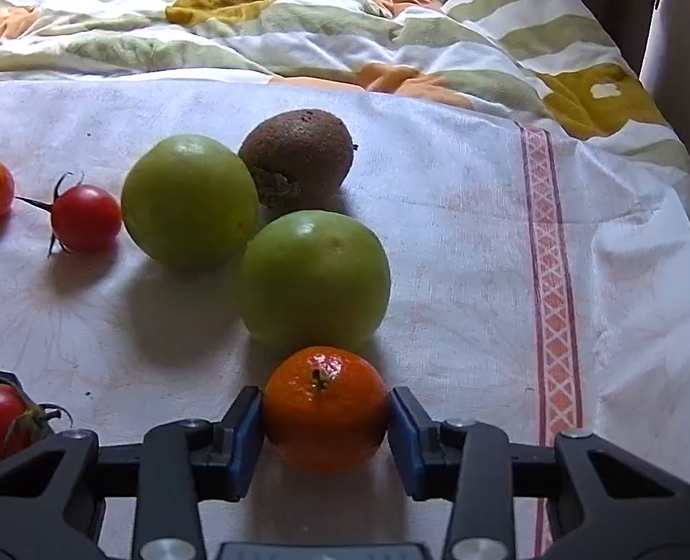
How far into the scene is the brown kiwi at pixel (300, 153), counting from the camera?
Approx. 221 millimetres.
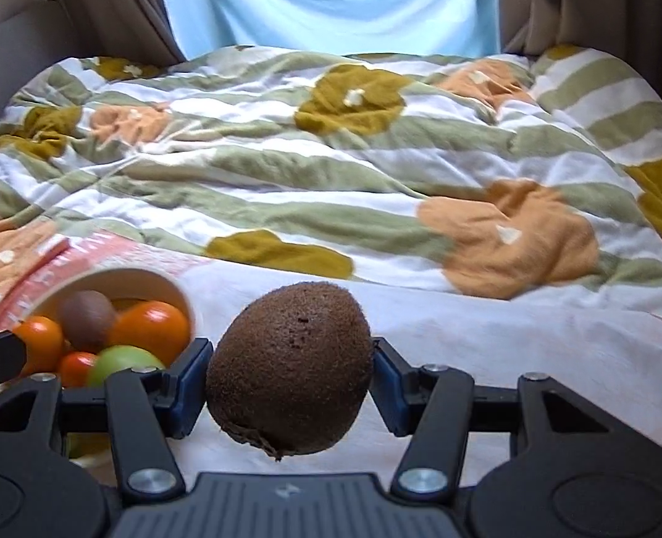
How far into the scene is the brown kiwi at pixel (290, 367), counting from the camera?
Approx. 112 millimetres.
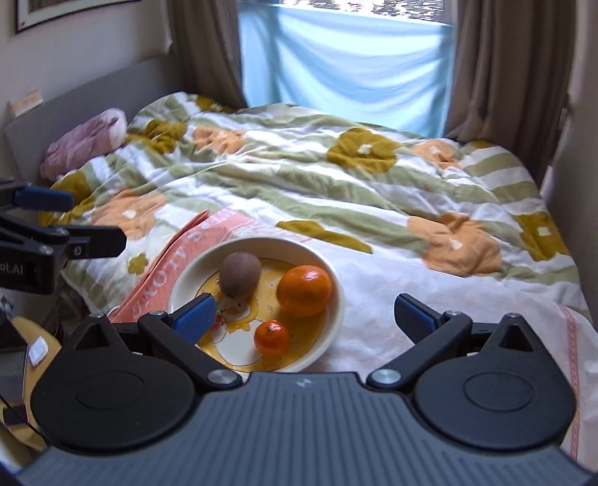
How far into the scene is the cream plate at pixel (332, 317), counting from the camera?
Approx. 288 millimetres.
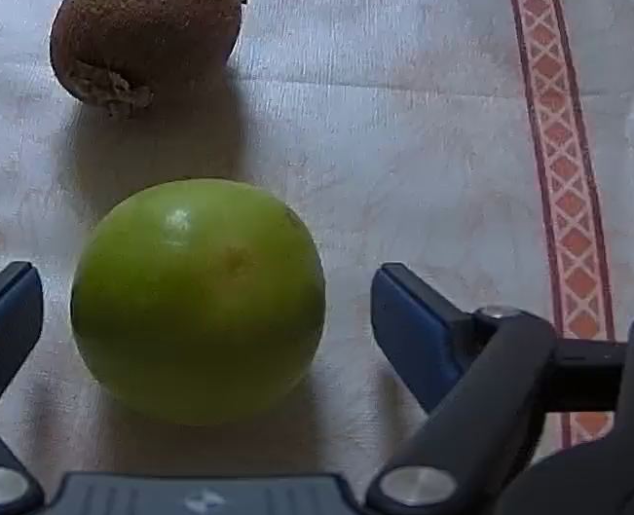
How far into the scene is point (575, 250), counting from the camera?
Approx. 192 millimetres.
